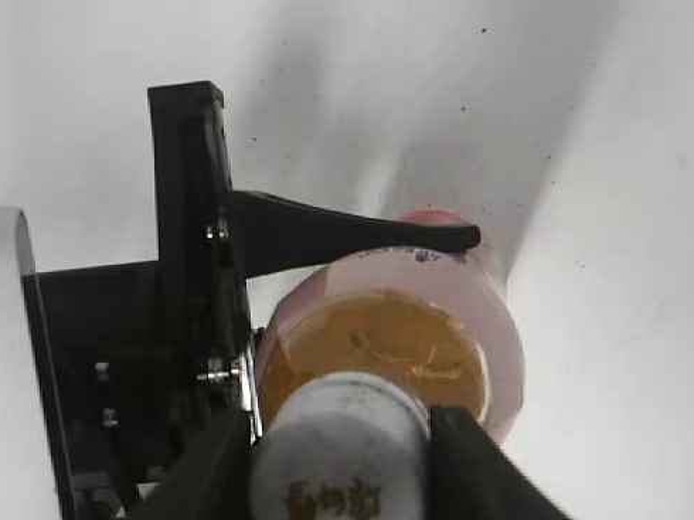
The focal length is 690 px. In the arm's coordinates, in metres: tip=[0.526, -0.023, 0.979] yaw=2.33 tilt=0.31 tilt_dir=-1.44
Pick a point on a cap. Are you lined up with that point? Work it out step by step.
Cap: pixel (340, 489)
Where the gripper would land: (343, 460)
Offset right in the picture ≈ 0.006 m
Offset up in the picture ≈ 0.006 m, ignoring height (the point only appears below the landing spot because of the viewpoint)
Picture right, in the arm's axes = (cos(yaw), sin(yaw)) = (cos(2.33), sin(2.33)) = (-0.688, 0.725)
Picture up, in the arm's axes = (-sin(yaw), cos(yaw)) = (-0.725, -0.688)
Move = offset right × picture right + offset up × picture up = 0.006 × (-0.688, 0.725) + 0.006 × (-0.725, -0.688) = (-0.008, 0.000) m
New position = tip + move = (0.526, -0.023) + (-0.008, 0.000) = (0.518, -0.023) m
Distance to move = √((-0.008)² + 0.000²) = 0.008 m
Lined up (within 0.02 m)? 0.008 < 0.02, so yes
